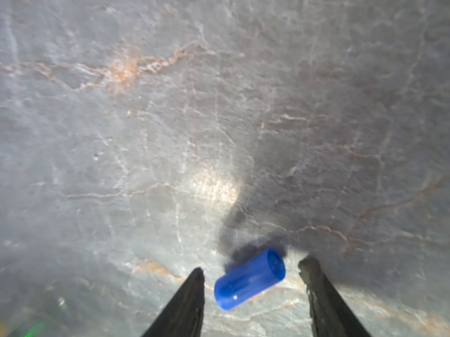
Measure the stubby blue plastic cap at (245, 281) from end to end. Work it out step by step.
True span ≈ 3.6 cm
Edges: (215, 299), (282, 260)
Apparent span = sqrt((282 - 215)^2 + (299 - 260)^2) = 78 px
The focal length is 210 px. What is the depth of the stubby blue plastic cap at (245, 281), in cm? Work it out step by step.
Distance from the camera = focal length * true span / apparent span = 210 * 3.6 / 78 = 9.7 cm
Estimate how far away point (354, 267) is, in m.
0.089
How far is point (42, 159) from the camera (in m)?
0.119
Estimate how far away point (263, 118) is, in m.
0.080
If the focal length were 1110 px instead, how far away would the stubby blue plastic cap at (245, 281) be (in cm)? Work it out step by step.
Distance from the camera = focal length * true span / apparent span = 1110 * 3.6 / 78 = 51.2 cm
